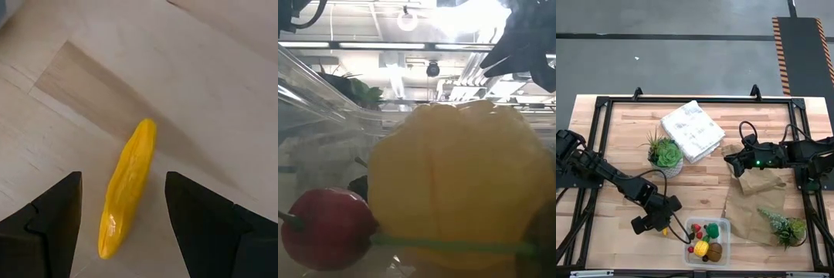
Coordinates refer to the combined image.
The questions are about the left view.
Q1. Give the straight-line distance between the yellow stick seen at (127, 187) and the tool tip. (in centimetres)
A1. 0.3 centimetres

